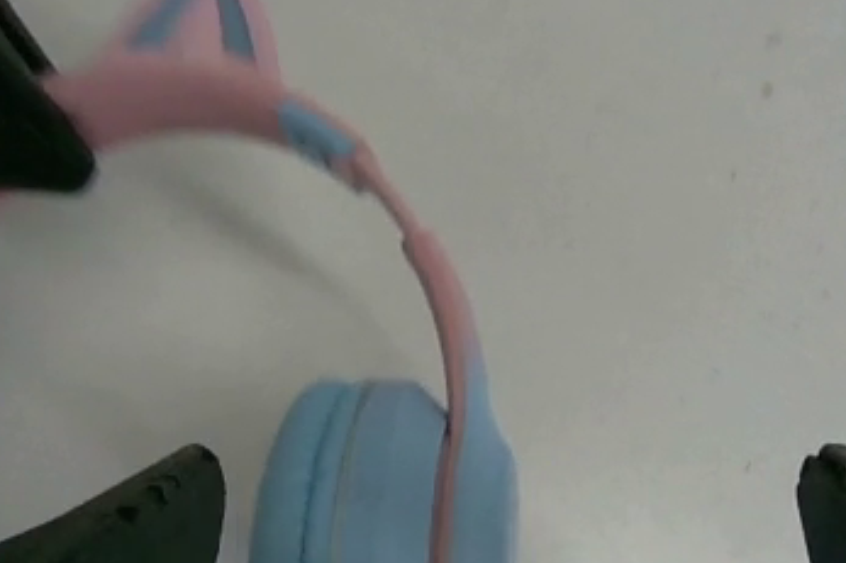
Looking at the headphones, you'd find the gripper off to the right in this shot.
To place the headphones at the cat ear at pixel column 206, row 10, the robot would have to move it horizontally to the left in the image.
